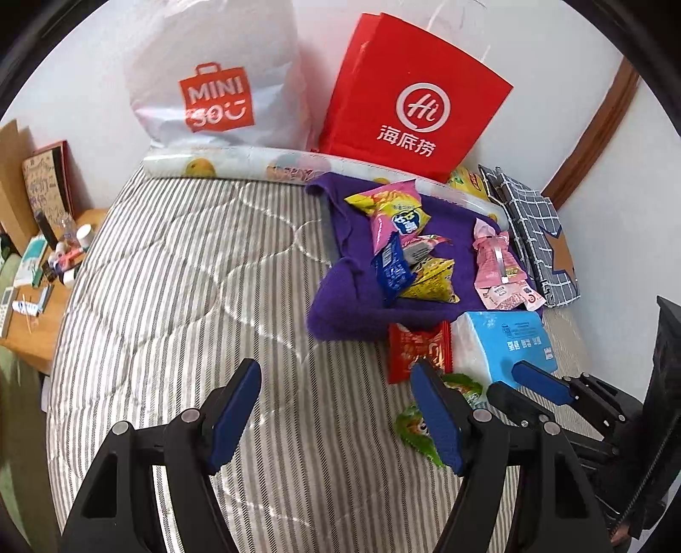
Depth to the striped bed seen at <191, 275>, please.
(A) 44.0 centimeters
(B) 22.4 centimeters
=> (B) 22.4 centimeters
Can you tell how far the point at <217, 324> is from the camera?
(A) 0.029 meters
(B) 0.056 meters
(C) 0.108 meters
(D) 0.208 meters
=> (D) 0.208 meters
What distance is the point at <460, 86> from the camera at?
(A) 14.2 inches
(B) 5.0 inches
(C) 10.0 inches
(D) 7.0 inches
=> (C) 10.0 inches
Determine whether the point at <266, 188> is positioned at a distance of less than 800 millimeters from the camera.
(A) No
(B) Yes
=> (B) Yes
